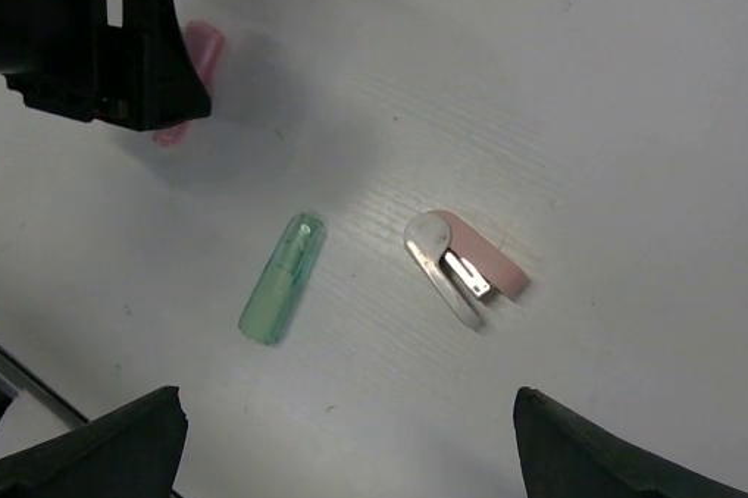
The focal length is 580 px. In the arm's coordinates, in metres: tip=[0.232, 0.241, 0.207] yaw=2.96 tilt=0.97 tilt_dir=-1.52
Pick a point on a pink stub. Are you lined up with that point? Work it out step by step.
Pink stub: pixel (205, 41)
Where the gripper would land if it went straight down: (469, 381)
Offset right in the picture ≈ -0.169 m
Offset up in the picture ≈ 0.220 m
Picture right, in the arm's axes = (cos(yaw), sin(yaw)) = (cos(2.96), sin(2.96)) = (-0.984, 0.181)
Picture up, in the arm's axes = (-sin(yaw), cos(yaw)) = (-0.181, -0.984)
Move = offset right * picture right + offset up * picture up = -0.169 * (-0.984, 0.181) + 0.220 * (-0.181, -0.984) = (0.126, -0.247) m
Target = tip + move = (0.232, 0.241) + (0.126, -0.247) = (0.358, -0.006) m
Length of the move = sqrt(0.126^2 + (-0.247)^2) = 0.277 m
Lined up (within 0.02 m)? 0.277 >= 0.02, so no
